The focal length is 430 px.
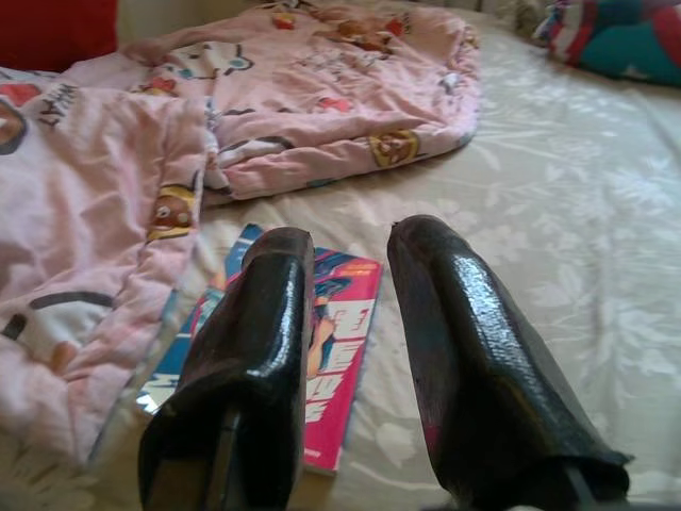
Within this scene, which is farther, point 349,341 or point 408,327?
point 349,341

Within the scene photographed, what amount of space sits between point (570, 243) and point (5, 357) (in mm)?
546

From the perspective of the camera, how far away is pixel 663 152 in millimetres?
676

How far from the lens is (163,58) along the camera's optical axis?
0.801 meters

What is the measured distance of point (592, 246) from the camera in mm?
490

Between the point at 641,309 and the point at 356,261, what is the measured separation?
0.287 m

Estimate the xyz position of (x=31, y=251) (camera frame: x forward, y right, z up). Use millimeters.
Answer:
(356, -256, -1)

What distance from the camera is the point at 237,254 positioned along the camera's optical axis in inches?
16.13

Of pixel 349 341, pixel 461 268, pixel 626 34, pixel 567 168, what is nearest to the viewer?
pixel 461 268

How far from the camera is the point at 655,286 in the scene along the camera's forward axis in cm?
44.5

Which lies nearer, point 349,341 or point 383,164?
point 349,341

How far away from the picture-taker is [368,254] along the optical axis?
1.480 feet

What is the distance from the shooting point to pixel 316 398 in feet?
1.044

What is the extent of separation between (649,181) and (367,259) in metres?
0.470

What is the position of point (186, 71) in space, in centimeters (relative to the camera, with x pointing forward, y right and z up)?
(74.7, -26.5, 31.5)

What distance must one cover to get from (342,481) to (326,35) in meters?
0.934

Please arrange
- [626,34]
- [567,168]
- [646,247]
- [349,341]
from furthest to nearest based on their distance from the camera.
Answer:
[626,34]
[567,168]
[646,247]
[349,341]

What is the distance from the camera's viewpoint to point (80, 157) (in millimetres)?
444

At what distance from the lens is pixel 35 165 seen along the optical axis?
0.414 metres

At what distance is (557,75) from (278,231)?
3.377 ft

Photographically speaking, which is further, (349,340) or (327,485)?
(349,340)

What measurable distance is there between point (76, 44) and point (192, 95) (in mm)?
269

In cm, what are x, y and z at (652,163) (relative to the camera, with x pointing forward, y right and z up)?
(64.8, 48.6, 13.4)
